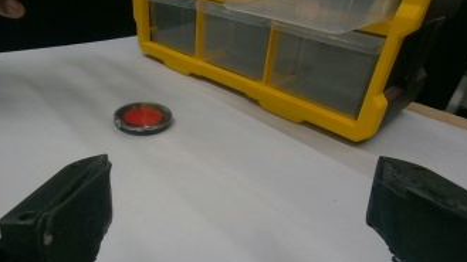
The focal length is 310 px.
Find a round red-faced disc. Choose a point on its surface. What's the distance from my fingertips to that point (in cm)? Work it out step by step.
Where the fingertips would meet: at (232, 172), depth ≈ 11.2 cm
Round red-faced disc: at (142, 118), depth ≈ 32.4 cm
Ahead = object depth - fingertip depth = 32.4 - 11.2 = 21.2 cm
Right of the fingertips ≈ -7.7 cm
Down from the fingertips ≈ -4.4 cm
Total distance = sqrt(ahead^2 + right^2 + down^2) = sqrt(21.2^2 + (-7.7)^2 + (-4.4)^2) = 23.0 cm
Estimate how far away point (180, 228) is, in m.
0.211
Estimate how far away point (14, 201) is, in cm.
22.5
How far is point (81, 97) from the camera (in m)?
0.380
